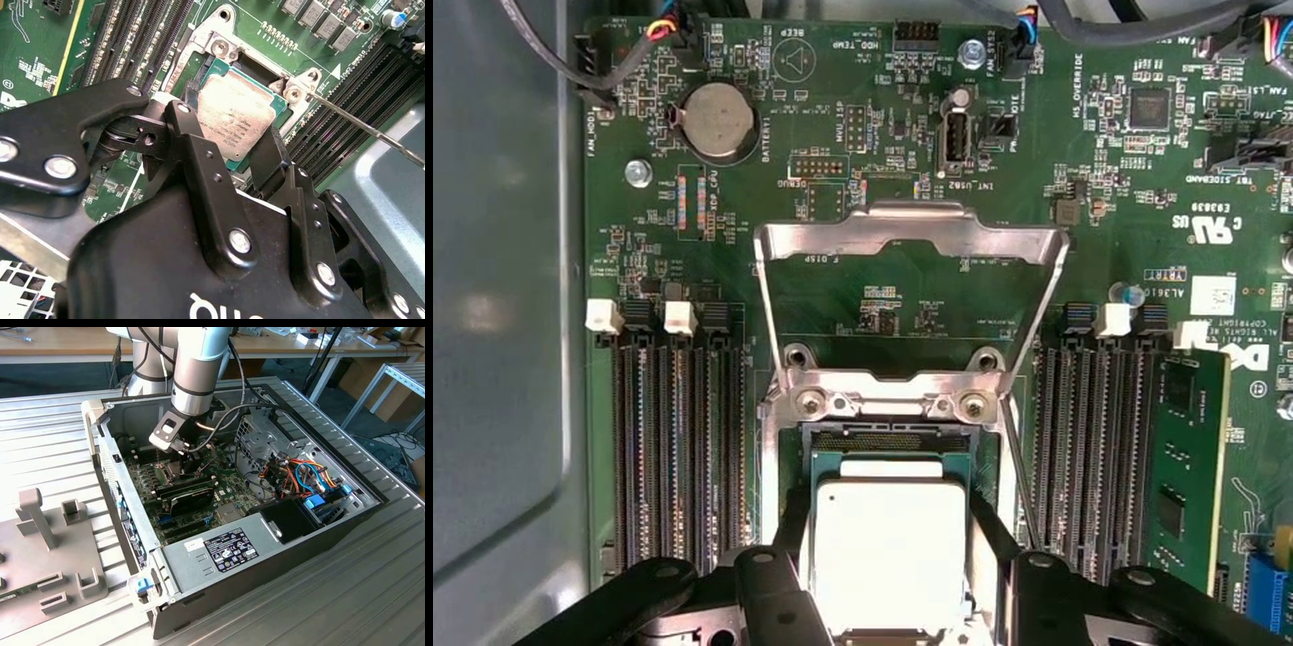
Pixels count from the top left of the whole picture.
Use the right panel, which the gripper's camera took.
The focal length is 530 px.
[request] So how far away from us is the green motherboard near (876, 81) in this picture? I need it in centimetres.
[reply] Around 15.1 centimetres
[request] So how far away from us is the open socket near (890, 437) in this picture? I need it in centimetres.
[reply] Around 15.2 centimetres
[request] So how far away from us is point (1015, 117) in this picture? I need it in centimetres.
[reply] Around 14.3 centimetres
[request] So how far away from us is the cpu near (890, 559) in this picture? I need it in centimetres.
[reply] Around 14.7 centimetres
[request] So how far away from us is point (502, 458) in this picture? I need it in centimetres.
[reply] Around 12.4 centimetres
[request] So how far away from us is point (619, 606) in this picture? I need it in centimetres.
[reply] Around 8.5 centimetres
